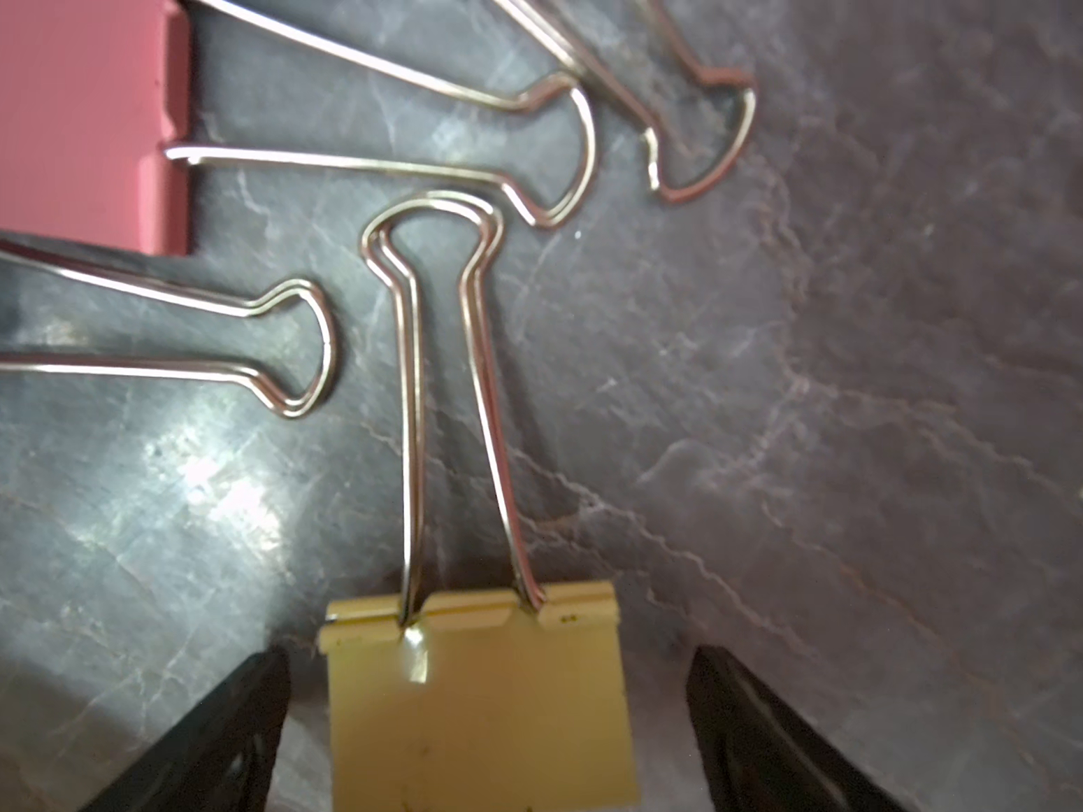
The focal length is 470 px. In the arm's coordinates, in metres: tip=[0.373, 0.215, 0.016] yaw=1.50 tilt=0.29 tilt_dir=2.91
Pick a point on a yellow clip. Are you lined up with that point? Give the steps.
Yellow clip: pixel (480, 719)
Where the gripper would land: (484, 683)
Gap right in the image ~ -0.001 m
Gap up in the image ~ 0.006 m, after correcting for the viewing angle (in raw pixels, the point is below the landing spot)
Image right, in the arm's axes = (cos(yaw), sin(yaw)) = (cos(1.50), sin(1.50)) = (0.071, 0.997)
Image up, in the arm's axes = (-sin(yaw), cos(yaw)) = (-0.997, 0.071)
Move = gap right * image right + gap up * image up = -0.001 * (0.071, 0.997) + 0.006 * (-0.997, 0.071) = (-0.006, -0.001) m
Target = tip + move = (0.373, 0.215) + (-0.006, -0.001) = (0.367, 0.214) m
Length of the move = sqrt((-0.006)**2 + (-0.001)**2) = 0.006 m
Lined up (within 0.02 m)? 0.006 < 0.02, so yes
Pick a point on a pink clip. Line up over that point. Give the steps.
Pink clip: pixel (8, 116)
Where the gripper would land: (484, 683)
Gap right in the image ~ -0.071 m
Gap up in the image ~ 0.093 m
Image right, in the arm's axes = (cos(yaw), sin(yaw)) = (cos(1.50), sin(1.50)) = (0.071, 0.997)
Image up, in the arm's axes = (-sin(yaw), cos(yaw)) = (-0.997, 0.071)
Move = gap right * image right + gap up * image up = -0.071 * (0.071, 0.997) + 0.093 * (-0.997, 0.071) = (-0.098, -0.064) m
Target = tip + move = (0.373, 0.215) + (-0.098, -0.064) = (0.275, 0.151) m
Length of the move = sqrt((-0.098)**2 + (-0.064)**2) = 0.117 m
Lined up before the move (within 0.02 m)? 0.117 >= 0.02, so no
